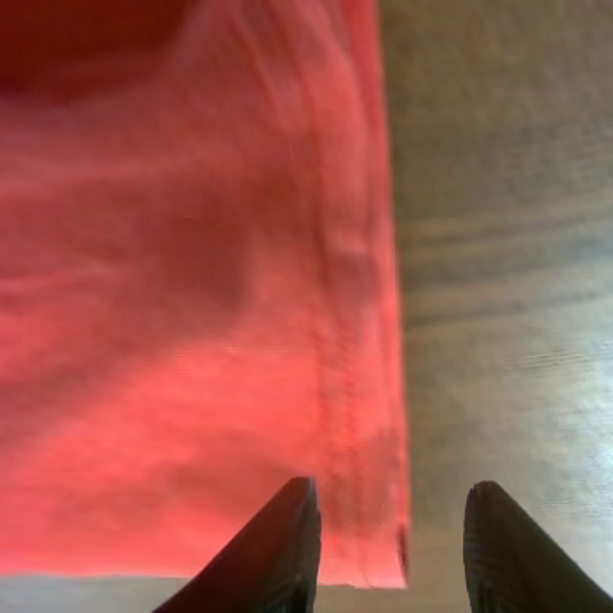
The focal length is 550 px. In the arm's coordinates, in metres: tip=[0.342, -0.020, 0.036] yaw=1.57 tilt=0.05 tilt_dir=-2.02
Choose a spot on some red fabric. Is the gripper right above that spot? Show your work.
Red fabric: pixel (125, 312)
Spot straight below the gripper: (399, 375)
Error right in the image ≈ -0.066 m
Error up in the image ≈ 0.015 m
Image right, in the arm's axes = (cos(yaw), sin(yaw)) = (cos(1.57), sin(1.57)) = (0.001, 1.000)
Image up, in the arm's axes = (-sin(yaw), cos(yaw)) = (-1.000, 0.001)
Move = error right × image right + error up × image up = -0.066 × (0.001, 1.000) + 0.015 × (-1.000, 0.001) = (-0.015, -0.066) m
Target = tip + move = (0.342, -0.020) + (-0.015, -0.066) = (0.327, -0.086) m
Distance to move = √((-0.015)² + (-0.066)²) = 0.068 m
Lined up (within 0.02 m)? 0.068 ≥ 0.02, so no
